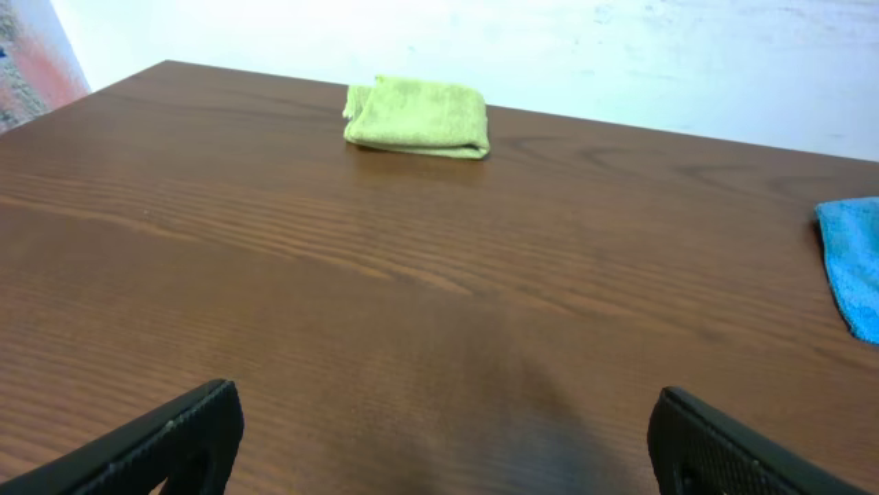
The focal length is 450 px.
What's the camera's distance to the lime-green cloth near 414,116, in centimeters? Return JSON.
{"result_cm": 47.3}
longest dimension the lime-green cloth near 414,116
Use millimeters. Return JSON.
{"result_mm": 157}
